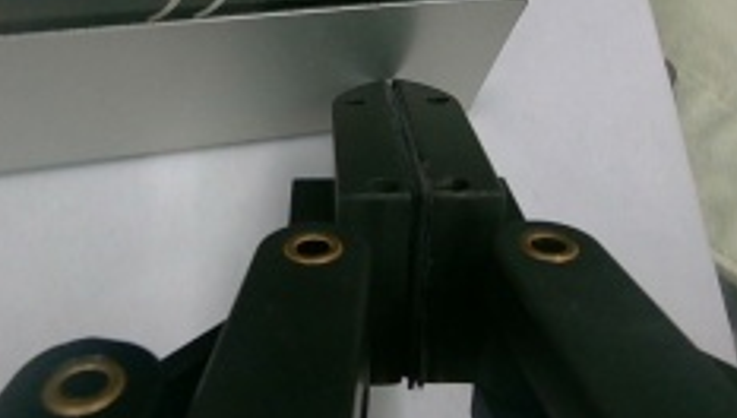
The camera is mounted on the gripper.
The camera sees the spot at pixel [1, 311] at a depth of ten centimetres.
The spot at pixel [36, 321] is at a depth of ten centimetres.
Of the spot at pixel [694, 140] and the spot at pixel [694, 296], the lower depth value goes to the spot at pixel [694, 296].
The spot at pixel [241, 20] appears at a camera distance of eight centimetres.
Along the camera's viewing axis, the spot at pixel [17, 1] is seven centimetres out.
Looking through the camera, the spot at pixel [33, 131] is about nine centimetres away.
